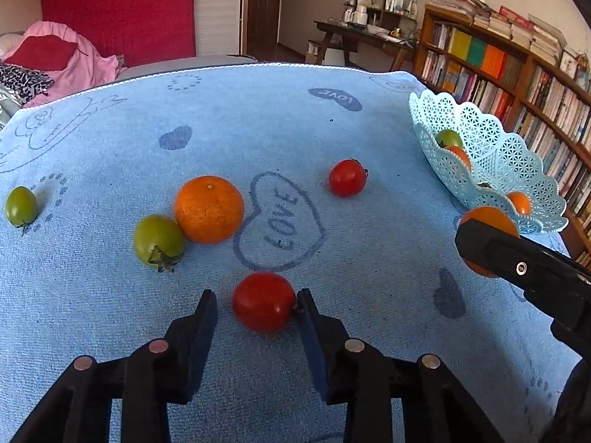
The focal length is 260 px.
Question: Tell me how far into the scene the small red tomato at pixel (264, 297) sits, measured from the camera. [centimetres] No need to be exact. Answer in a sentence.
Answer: The small red tomato at pixel (264, 297) lies at roughly 11cm from the camera.

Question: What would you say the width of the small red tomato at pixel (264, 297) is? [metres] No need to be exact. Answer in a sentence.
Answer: For the small red tomato at pixel (264, 297), the width is 0.03m.

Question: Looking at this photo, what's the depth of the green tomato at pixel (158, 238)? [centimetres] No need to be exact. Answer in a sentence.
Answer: The green tomato at pixel (158, 238) lies at roughly 12cm from the camera.

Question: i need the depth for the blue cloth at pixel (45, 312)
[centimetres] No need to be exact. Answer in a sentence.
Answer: The distance from the camera to the blue cloth at pixel (45, 312) is 11cm.

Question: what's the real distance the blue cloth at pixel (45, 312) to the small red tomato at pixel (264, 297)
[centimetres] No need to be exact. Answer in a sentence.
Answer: The small red tomato at pixel (264, 297) lies at a distance from the blue cloth at pixel (45, 312) of about 13cm.

